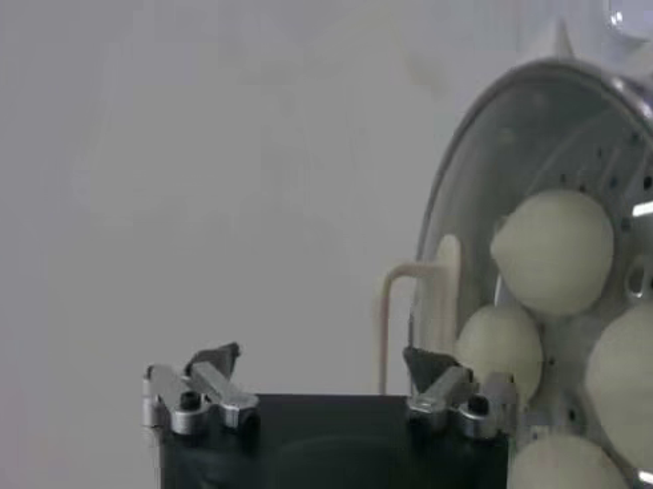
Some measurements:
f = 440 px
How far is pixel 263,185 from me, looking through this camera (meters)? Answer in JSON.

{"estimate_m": 0.589}

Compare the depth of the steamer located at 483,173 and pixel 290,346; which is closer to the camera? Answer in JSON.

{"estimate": "steamer located at 483,173"}

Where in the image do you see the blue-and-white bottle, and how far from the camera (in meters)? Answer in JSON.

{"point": null, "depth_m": null}

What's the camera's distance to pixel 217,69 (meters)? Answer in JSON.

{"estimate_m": 0.603}

